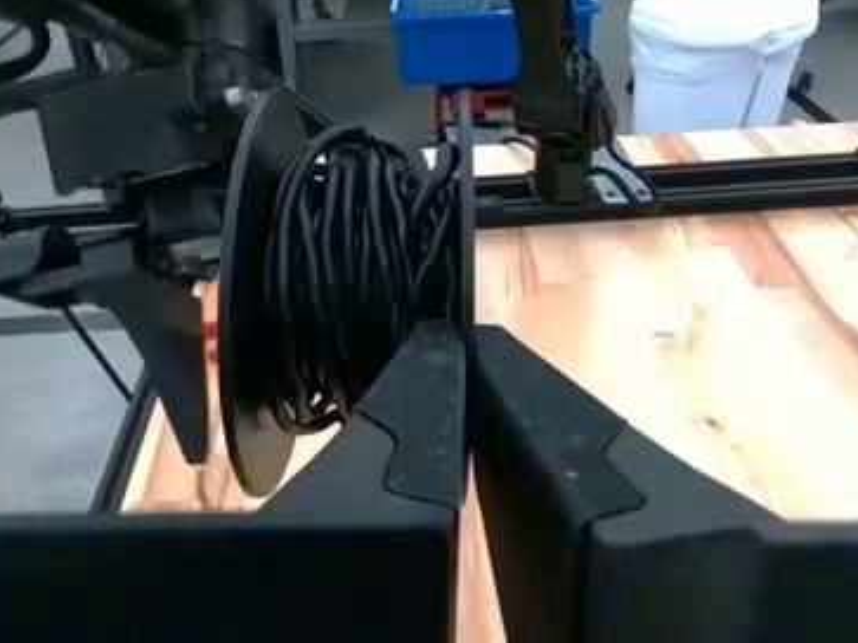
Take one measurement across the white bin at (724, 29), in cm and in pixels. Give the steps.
Actual size: about 38.2 cm
Opposite edges: (633, 58), (800, 49)
Size in the image = sqrt((800 - 633)^2 + (58 - 49)^2) = 167 px
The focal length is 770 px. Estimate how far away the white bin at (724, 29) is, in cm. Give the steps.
Distance = focal length * actual size / size in the image = 770 * 38.2 / 167 = 176.1 cm
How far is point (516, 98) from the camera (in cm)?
69.4
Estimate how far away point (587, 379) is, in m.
0.57
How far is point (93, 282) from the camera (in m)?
0.28
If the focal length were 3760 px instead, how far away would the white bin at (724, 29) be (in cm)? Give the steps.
Distance = focal length * actual size / size in the image = 3760 * 38.2 / 167 = 860.1 cm
